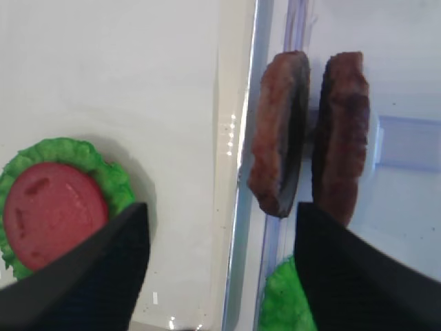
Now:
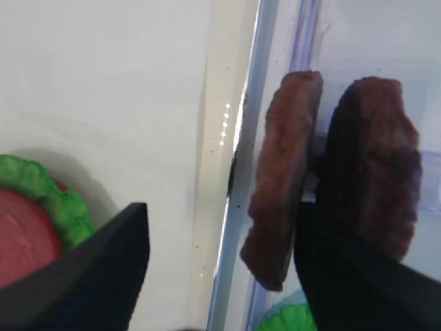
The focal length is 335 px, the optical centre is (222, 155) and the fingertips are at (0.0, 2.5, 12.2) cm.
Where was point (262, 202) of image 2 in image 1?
[259, 140]
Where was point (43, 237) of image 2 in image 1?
[94, 202]
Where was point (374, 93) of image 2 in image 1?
[340, 60]
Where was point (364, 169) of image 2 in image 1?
[330, 111]
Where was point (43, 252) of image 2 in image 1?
[94, 214]
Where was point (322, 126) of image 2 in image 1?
[315, 102]
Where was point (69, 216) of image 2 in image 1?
[114, 184]
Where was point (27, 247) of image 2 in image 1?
[83, 211]
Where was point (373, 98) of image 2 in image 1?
[338, 63]
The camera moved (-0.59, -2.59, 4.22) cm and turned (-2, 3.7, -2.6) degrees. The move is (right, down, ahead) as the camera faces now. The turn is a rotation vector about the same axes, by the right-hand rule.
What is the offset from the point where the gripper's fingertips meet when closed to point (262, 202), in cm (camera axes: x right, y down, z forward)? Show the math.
In image 1: (259, 140)
Lens distortion: small
Corrected for the turn = (259, 140) rotated by (2, -3.7, 2.6) degrees = (238, 130)
Parallax in y = 130 - 202 = -72 px
Pixels from centre = 130 - 155 = -25 px
Depth = (focal length * move down - pixels from centre * move ahead) / parallax = (335 * (-2.59) - (-25) * 4.22) / (-72) = (-867.65 - (-105.5)) / (-72) = -762.15 / (-72) = 10.6 cm
Right of the camera = (x - centre x) * depth / focal length = (262 - 222) * 10.6 / 335 = 1.3 cm
Down from the camera = (y - centre y) * depth / focal length = (202 - 155) * 10.6 / 335 = 1.5 cm
From the fingertips = (right, down, depth) - fingertips = (1.3, 1.5, 10.6) - (0.0, 2.5, 12.2) = (1.3, -1.0, -1.6) cm
Is that point where the fingertips would close? maybe
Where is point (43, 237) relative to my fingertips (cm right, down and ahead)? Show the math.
In image 1: (94, 202)
Lens distortion: small
Corrected for the turn = (94, 202) rotated by (2, -3.7, 2.6) degrees = (67, 185)
Parallax in y = 185 - 237 = -52 px
Pixels from centre = 185 - 155 = 30 px
Depth = (focal length * move down - pixels from centre * move ahead) / parallax = (335 * (-2.59) - 30 * 4.22) / (-52) = (-867.65 - 126.6) / (-52) = -994.25 / (-52) = 19.1 cm
Right of the camera = (x - centre x) * depth / focal length = (43 - 222) * 19.1 / 335 = -10.2 cm
Down from the camera = (y - centre y) * depth / focal length = (237 - 155) * 19.1 / 335 = 4.7 cm
From the fingertips = (right, down, depth) - fingertips = (-10.2, 4.7, 19.1) - (0.0, 2.5, 12.2) = (-10.2, 2.2, 6.9) cm
Is that point where the fingertips would close? no
